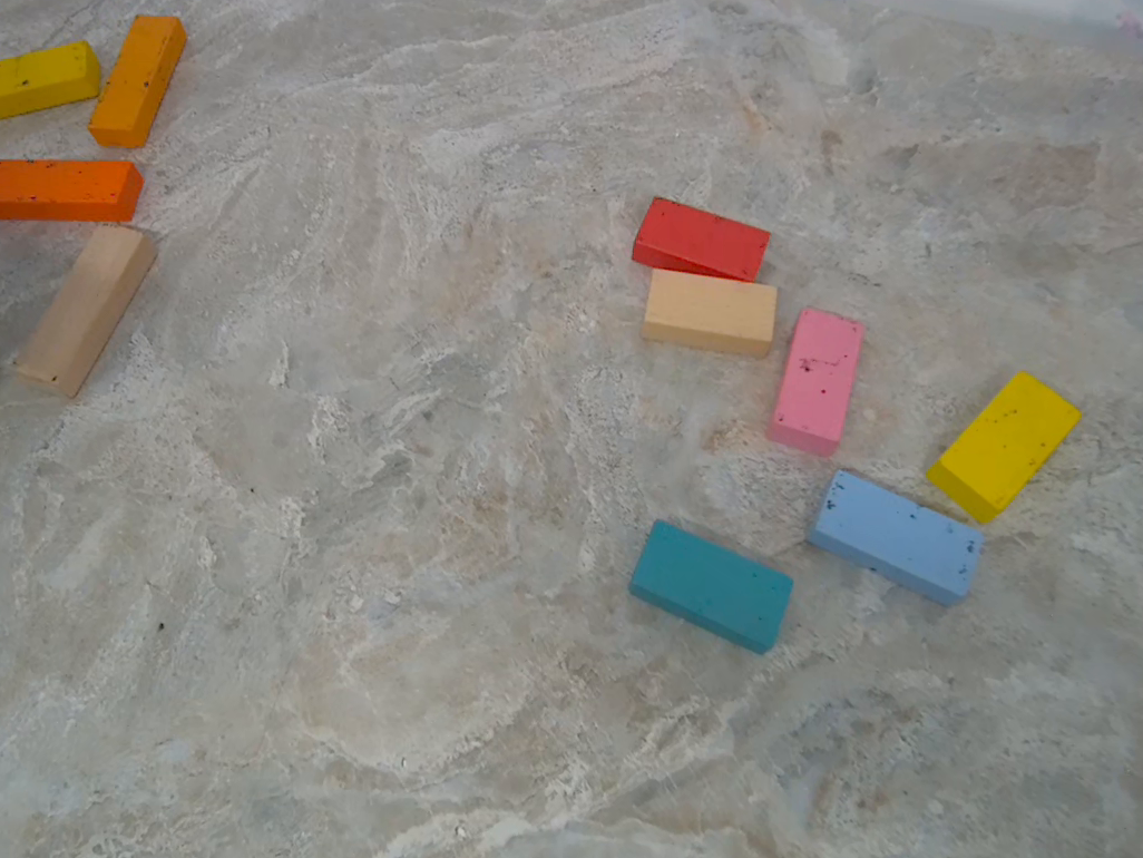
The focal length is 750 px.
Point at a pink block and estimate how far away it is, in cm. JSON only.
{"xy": [826, 338], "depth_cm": 34.5}
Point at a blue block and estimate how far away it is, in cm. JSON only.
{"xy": [692, 575], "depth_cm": 30.8}
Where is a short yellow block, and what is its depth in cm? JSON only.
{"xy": [989, 464], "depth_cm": 31.6}
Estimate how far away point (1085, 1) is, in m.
0.436
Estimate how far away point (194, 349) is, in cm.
38.0
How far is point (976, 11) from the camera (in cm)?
43.7
